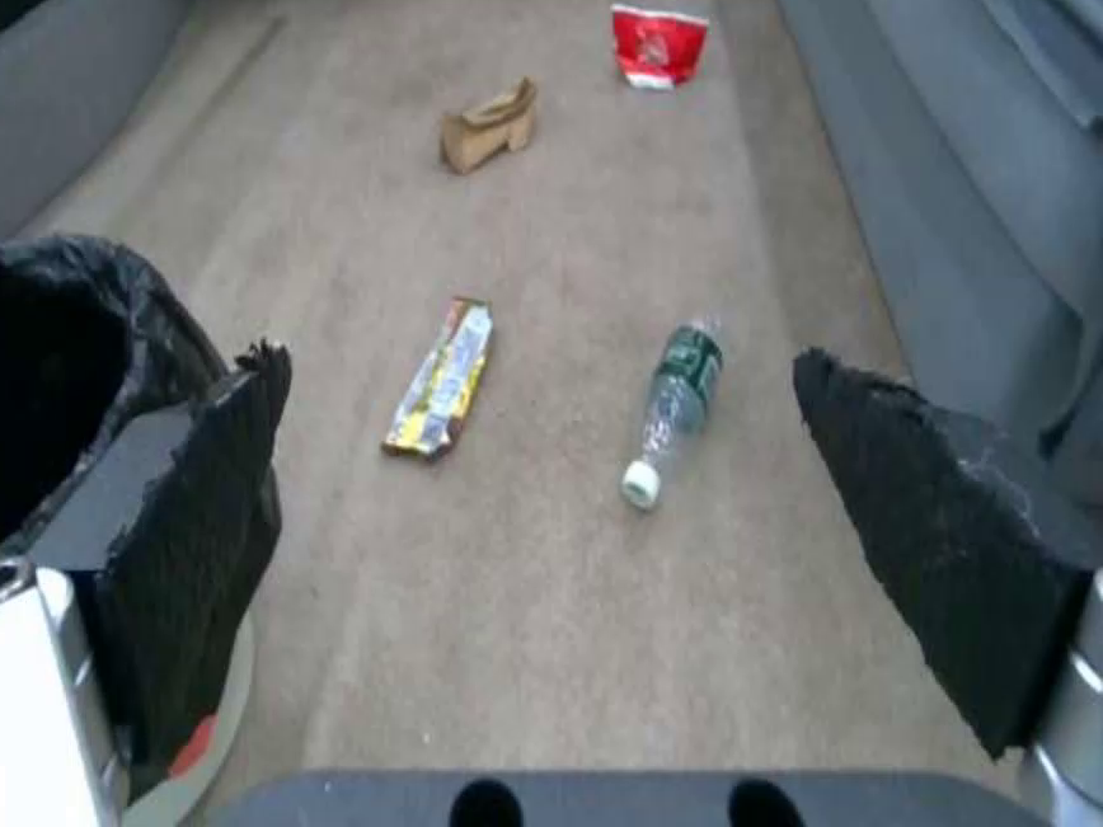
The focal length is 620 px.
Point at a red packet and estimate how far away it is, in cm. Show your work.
Position in the image: (660, 43)
Edges: (616, 44), (699, 56)
Span in the image = sqrt((699 - 616)^2 + (56 - 44)^2) = 84 px
Real span ≈ 14.1 cm
Depth = focal length * real span / span in the image = 620 * 14.1 / 84 = 104.1 cm
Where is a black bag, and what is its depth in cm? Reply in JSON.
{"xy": [46, 355], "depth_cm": 44.1}
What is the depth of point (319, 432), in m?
0.675
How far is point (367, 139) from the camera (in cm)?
105.1
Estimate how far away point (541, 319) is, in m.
0.753
